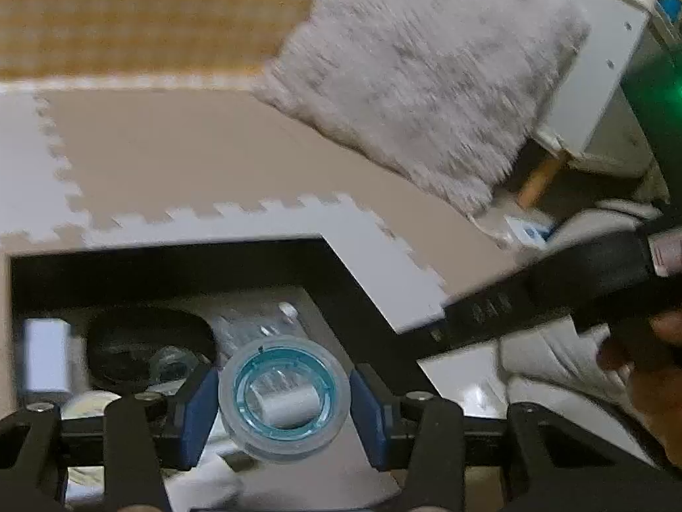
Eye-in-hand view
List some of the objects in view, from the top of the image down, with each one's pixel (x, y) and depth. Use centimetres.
black open box: [52, 284], 25.5 cm
white rectangular box: [47, 341], 23.3 cm

